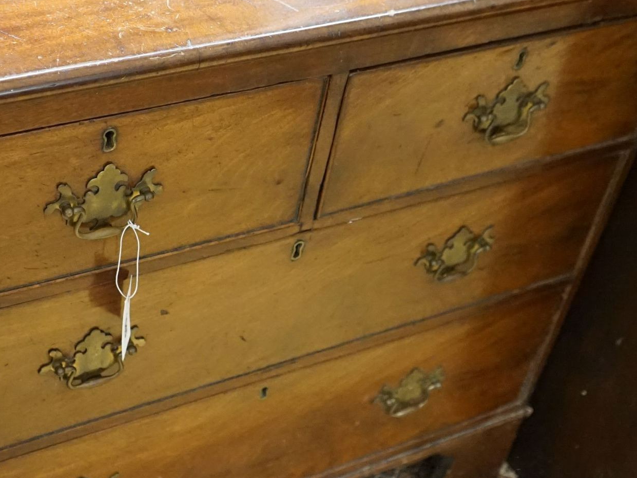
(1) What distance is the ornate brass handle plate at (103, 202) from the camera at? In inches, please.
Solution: 59
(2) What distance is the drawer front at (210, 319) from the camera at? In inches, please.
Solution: 66
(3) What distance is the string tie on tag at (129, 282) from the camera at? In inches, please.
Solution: 62
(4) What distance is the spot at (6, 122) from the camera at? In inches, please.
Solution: 55
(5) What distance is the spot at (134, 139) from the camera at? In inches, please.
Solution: 58
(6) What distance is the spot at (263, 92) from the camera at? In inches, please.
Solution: 59
